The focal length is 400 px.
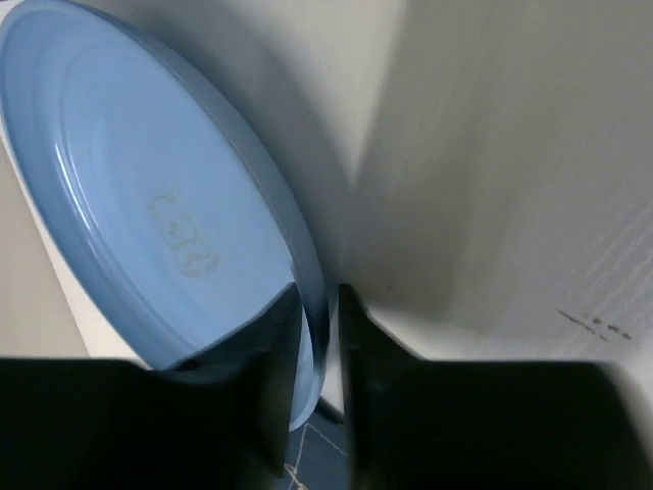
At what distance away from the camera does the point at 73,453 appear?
0.096 feet

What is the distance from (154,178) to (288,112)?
87 millimetres

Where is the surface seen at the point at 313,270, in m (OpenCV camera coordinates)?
(-0.007, 0.009, 0.135)

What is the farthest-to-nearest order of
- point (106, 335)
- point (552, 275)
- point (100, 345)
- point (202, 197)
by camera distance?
point (100, 345) > point (106, 335) > point (202, 197) > point (552, 275)

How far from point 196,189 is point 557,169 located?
0.133 m

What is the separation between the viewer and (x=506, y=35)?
8.3cm

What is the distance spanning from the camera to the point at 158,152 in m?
0.168

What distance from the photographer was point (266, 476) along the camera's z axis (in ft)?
0.257

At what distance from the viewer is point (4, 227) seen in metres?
0.320

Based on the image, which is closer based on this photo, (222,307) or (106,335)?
(222,307)

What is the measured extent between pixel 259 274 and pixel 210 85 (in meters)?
0.077

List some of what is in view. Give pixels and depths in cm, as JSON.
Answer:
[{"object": "plate", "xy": [154, 204], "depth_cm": 19.2}]

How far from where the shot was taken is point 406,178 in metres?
0.112

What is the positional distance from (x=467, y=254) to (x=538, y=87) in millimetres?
46

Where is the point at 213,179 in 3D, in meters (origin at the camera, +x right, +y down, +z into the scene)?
(-0.048, -0.025, 0.156)

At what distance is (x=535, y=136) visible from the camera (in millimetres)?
88

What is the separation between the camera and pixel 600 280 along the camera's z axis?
0.095 metres

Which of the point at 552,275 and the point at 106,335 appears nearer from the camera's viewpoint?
the point at 552,275
